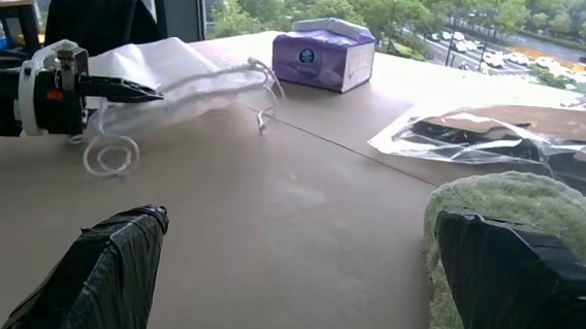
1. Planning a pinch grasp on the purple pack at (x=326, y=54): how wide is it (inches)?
5.6 inches
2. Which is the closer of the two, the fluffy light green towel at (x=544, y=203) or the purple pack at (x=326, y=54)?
the fluffy light green towel
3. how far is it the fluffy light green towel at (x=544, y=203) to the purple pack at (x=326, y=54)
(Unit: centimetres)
37.2 centimetres
